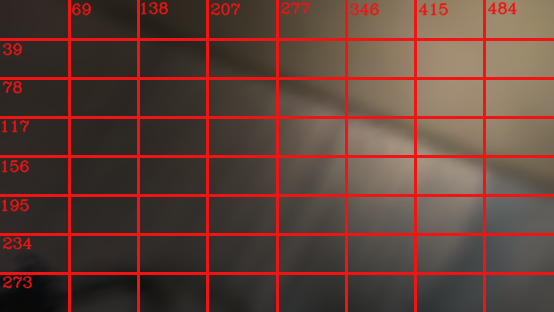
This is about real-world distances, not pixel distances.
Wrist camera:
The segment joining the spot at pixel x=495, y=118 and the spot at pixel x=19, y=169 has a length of 15.7 centimetres.
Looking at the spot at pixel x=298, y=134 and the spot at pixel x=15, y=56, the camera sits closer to the spot at pixel x=298, y=134.
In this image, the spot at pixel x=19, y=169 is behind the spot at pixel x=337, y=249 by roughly 4.8 centimetres.
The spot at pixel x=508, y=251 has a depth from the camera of 16.9 centimetres.
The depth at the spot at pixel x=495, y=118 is 14.8 centimetres.
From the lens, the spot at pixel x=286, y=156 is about 20.2 centimetres away.
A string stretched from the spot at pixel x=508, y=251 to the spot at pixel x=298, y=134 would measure 7.0 centimetres.
